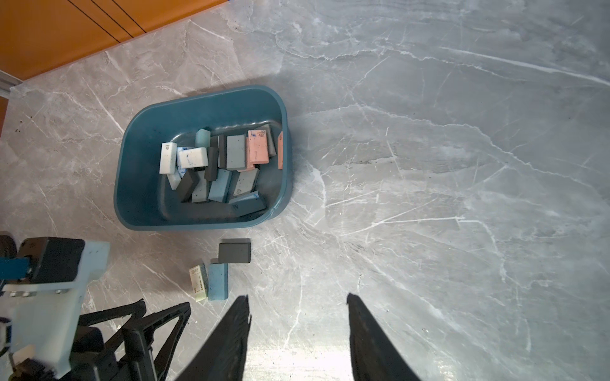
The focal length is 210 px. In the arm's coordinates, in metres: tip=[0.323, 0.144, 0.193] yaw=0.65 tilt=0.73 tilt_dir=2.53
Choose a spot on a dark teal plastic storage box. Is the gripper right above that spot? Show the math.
Dark teal plastic storage box: at (232, 111)
Going straight down, the gripper lands at: (337, 263)
Error right in the image ≈ -0.142 m
Error up in the image ≈ 0.193 m
Image right, in the arm's axes = (cos(yaw), sin(yaw)) = (cos(0.65), sin(0.65)) = (0.796, 0.605)
Image up, in the arm's axes = (-sin(yaw), cos(yaw)) = (-0.605, 0.796)
Move = error right * image right + error up * image up = -0.142 * (0.796, 0.605) + 0.193 * (-0.605, 0.796) = (-0.230, 0.068) m
New position = tip + move = (0.323, 0.144) + (-0.230, 0.068) = (0.093, 0.212) m
Length of the move = sqrt((-0.230)^2 + 0.068^2) = 0.240 m
Lined up (within 0.02 m)? 0.240 >= 0.02, so no
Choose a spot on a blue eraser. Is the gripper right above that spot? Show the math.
Blue eraser: at (219, 269)
Going straight down, the gripper lands at: (337, 263)
Error right in the image ≈ -0.158 m
Error up in the image ≈ -0.012 m
Image right, in the arm's axes = (cos(yaw), sin(yaw)) = (cos(0.65), sin(0.65)) = (0.796, 0.605)
Image up, in the arm's axes = (-sin(yaw), cos(yaw)) = (-0.605, 0.796)
Move = error right * image right + error up * image up = -0.158 * (0.796, 0.605) + (-0.012) * (-0.605, 0.796) = (-0.119, -0.105) m
New position = tip + move = (0.323, 0.144) + (-0.119, -0.105) = (0.204, 0.039) m
Length of the move = sqrt((-0.119)^2 + (-0.105)^2) = 0.159 m
Lined up (within 0.02 m)? 0.159 >= 0.02, so no
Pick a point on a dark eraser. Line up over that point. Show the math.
Dark eraser: at (189, 181)
Going straight down, the gripper lands at: (337, 263)
Error right in the image ≈ -0.206 m
Error up in the image ≈ 0.100 m
Image right, in the arm's axes = (cos(yaw), sin(yaw)) = (cos(0.65), sin(0.65)) = (0.796, 0.605)
Image up, in the arm's axes = (-sin(yaw), cos(yaw)) = (-0.605, 0.796)
Move = error right * image right + error up * image up = -0.206 * (0.796, 0.605) + 0.100 * (-0.605, 0.796) = (-0.224, -0.045) m
New position = tip + move = (0.323, 0.144) + (-0.224, -0.045) = (0.099, 0.099) m
Length of the move = sqrt((-0.224)^2 + (-0.045)^2) = 0.228 m
Lined up to begin with (within 0.02 m)? 0.228 >= 0.02, so no
